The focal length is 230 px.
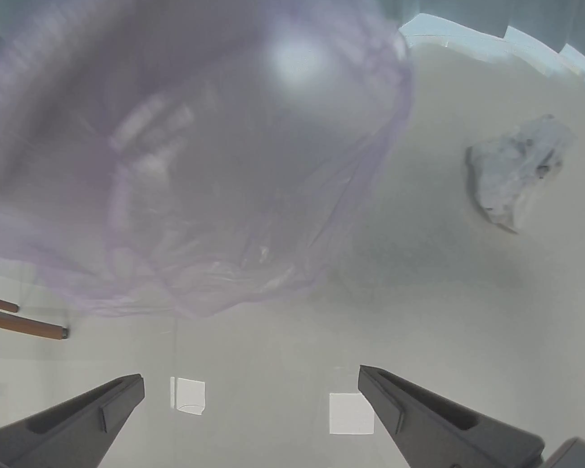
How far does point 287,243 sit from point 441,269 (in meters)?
0.166

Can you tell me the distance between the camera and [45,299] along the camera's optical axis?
345 mm

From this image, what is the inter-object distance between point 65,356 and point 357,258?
1.766 feet

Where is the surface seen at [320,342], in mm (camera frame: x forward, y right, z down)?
(217, 31, 106)

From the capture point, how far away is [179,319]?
0.258 metres

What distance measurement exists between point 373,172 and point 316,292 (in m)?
0.155

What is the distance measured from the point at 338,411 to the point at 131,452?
1.000ft

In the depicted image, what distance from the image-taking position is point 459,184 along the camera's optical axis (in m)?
0.244

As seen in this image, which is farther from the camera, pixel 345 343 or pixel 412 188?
pixel 412 188

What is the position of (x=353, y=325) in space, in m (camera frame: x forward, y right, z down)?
(0.217, 0.062, 0.087)

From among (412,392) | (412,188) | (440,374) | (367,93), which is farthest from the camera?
(367,93)

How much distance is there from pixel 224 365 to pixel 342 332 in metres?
0.134

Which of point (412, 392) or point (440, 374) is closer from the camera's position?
point (412, 392)

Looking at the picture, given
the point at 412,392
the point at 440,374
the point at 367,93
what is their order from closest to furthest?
the point at 412,392 < the point at 440,374 < the point at 367,93

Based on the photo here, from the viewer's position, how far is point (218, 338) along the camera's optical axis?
23.9 centimetres

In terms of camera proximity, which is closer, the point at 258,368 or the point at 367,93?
the point at 258,368

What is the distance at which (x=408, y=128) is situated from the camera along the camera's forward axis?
287 millimetres

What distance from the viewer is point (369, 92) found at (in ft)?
1.065

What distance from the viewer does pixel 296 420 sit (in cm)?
19.0

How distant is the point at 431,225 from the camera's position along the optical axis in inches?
9.29

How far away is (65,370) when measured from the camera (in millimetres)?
264

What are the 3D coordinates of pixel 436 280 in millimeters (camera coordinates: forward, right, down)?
(215, 144, 43)

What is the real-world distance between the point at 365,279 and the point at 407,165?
5.76 inches
